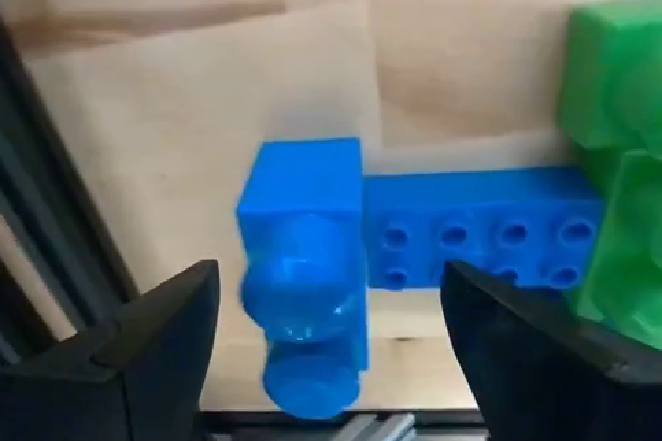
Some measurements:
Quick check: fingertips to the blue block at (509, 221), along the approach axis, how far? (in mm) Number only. 16
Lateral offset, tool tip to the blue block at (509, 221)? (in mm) 48 to the right
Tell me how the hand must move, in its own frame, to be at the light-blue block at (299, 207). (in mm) 9 to the left, 19 up, 1 forward
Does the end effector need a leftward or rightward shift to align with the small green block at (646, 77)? right
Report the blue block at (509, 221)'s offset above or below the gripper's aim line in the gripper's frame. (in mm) 10 up
